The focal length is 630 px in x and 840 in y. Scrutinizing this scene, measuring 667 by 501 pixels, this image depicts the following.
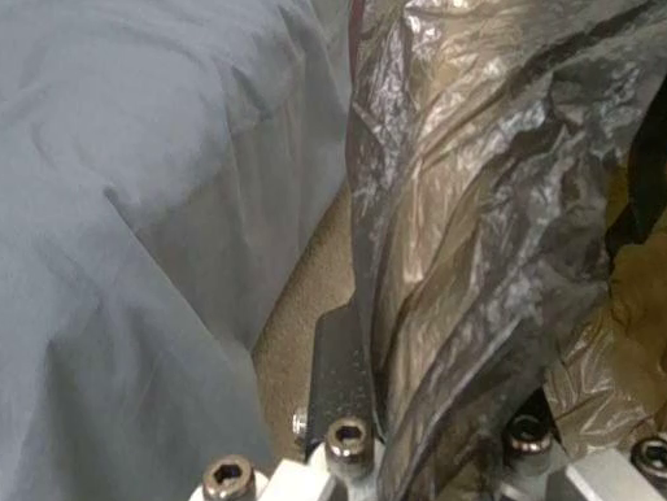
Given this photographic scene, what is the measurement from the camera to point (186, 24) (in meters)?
0.51

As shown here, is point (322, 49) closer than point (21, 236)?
No

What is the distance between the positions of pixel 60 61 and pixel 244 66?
135 mm

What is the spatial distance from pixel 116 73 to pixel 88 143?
7.1 centimetres

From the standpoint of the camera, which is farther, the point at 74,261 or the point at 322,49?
the point at 322,49

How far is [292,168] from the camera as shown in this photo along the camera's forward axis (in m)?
0.55

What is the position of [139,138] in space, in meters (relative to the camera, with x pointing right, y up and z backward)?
(-0.125, 0.054, -0.413)

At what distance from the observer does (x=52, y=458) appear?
0.34 m

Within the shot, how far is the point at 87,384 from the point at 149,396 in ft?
0.13

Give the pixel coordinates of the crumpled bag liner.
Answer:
(514, 94)

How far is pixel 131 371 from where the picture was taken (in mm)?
372

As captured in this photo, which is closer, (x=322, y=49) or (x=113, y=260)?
(x=113, y=260)

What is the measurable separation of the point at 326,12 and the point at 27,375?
382mm

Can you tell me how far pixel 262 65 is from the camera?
0.51 m

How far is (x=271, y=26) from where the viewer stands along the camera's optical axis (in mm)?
530

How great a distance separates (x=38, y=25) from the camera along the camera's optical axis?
518mm

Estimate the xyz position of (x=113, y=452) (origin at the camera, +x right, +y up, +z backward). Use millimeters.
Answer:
(-127, -88, -373)

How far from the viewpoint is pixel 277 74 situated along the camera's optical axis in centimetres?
52.4
